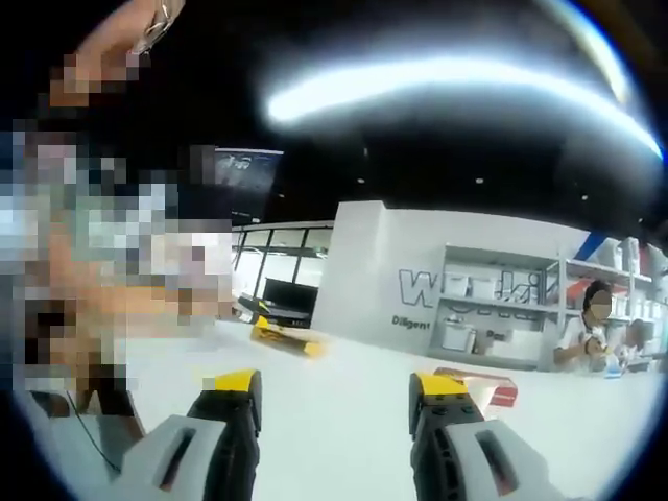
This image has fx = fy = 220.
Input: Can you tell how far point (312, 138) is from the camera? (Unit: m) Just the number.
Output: 2.262
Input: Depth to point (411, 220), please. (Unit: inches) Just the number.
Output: 115.7
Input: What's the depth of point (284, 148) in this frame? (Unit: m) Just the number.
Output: 2.492
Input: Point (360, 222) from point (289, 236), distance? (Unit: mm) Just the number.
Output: 2037
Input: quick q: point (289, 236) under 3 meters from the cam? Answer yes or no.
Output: No
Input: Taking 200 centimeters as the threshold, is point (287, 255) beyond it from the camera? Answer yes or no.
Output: Yes
